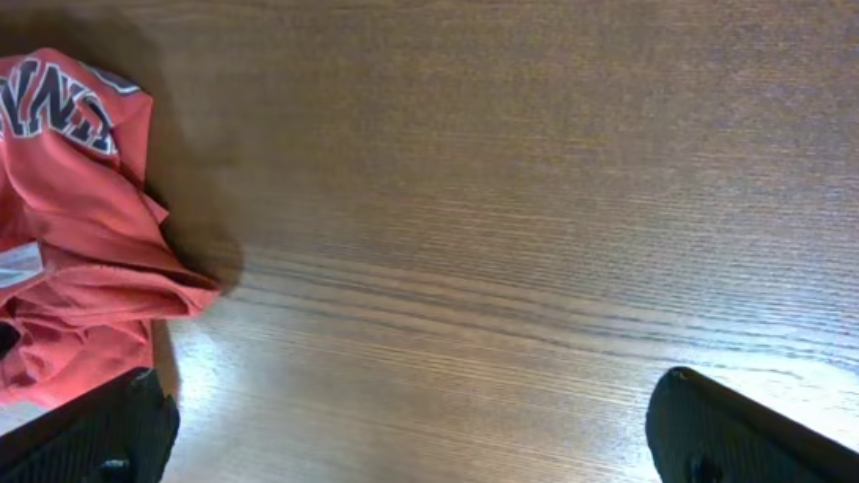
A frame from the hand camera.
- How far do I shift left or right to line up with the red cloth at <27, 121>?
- 21.5cm to the left or so.
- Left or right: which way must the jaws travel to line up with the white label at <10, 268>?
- Left, no doubt.
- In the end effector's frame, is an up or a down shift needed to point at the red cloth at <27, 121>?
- It's up in the gripper's frame.
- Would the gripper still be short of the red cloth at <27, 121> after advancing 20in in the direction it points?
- no
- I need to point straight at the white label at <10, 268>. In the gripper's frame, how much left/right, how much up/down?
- It's 23.8cm to the left and 5.4cm down.
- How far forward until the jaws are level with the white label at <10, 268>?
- 20.0cm along the approach axis.
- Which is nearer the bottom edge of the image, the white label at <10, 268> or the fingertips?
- The fingertips are closer to the bottom edge than the white label at <10, 268>.
